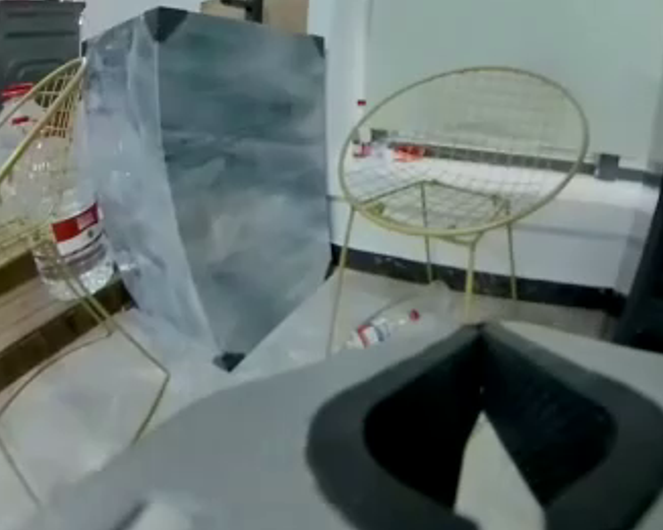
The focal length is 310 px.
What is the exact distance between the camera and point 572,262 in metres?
0.73

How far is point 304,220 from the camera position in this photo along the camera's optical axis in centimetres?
99.1

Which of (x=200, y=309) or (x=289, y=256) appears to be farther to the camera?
(x=289, y=256)

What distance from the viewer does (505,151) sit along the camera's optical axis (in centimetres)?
85.5

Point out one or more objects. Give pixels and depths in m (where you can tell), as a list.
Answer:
- water bottle (80, 238)
- gold wire chair (466, 157)
- grey marbled block (202, 177): 0.673 m

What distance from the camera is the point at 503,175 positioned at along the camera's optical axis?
853 mm

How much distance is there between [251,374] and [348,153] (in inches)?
27.98

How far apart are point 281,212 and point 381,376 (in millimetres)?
853

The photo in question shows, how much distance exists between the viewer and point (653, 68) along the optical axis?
428mm

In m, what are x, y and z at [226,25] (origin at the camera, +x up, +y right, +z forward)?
(0.467, -0.265, 0.559)

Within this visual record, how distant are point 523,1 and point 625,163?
0.65 m

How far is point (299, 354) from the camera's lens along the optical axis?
90.4 centimetres

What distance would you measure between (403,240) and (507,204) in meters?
0.45

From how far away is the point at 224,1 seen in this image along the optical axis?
753mm

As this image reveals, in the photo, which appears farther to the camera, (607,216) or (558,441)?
(607,216)

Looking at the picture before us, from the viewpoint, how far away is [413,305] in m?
0.98

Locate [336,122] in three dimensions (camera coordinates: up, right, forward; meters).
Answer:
(0.447, -0.007, 0.947)

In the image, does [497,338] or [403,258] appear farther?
[403,258]
